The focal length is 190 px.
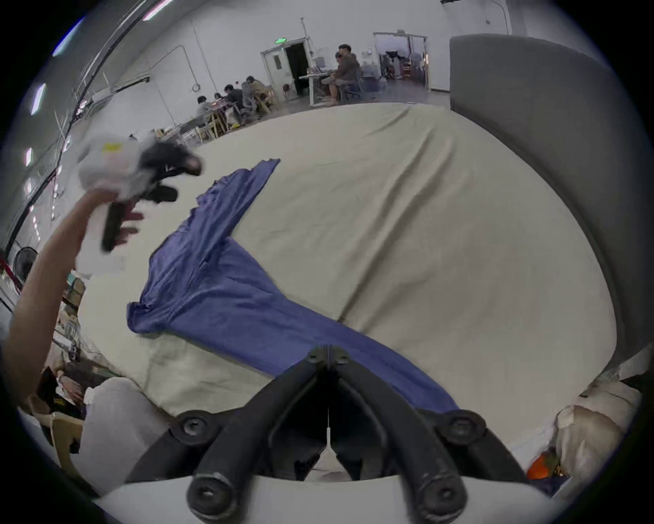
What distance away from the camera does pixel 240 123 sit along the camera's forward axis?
354.2cm

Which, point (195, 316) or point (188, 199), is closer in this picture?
point (195, 316)

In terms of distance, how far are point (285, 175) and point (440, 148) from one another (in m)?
0.44

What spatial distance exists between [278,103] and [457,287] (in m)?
6.57

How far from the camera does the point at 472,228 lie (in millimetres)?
265

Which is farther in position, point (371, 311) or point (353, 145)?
point (353, 145)

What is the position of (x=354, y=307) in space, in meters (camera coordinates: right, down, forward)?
(0.034, 0.056, 0.232)

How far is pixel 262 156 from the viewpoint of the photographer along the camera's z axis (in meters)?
0.58

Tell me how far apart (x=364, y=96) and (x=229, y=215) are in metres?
4.89

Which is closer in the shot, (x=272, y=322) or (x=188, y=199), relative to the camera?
(x=272, y=322)

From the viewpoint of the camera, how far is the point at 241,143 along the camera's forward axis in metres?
0.78

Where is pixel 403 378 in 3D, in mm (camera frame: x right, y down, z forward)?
(82, 124, 172)

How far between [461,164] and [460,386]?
19.33 inches

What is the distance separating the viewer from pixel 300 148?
54.8 centimetres

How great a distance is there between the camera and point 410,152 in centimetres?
43.0

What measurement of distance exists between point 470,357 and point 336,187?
371 mm

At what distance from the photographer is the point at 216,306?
26.2 cm

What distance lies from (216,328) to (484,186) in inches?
23.12

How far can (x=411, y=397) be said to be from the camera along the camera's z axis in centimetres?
15.7

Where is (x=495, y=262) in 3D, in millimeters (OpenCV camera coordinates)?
(258, 0, 224)

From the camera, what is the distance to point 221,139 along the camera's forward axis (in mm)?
1030

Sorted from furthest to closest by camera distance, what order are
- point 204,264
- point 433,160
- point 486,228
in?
point 433,160 → point 204,264 → point 486,228

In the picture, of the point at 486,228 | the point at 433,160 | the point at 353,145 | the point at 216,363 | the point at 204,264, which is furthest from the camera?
the point at 353,145
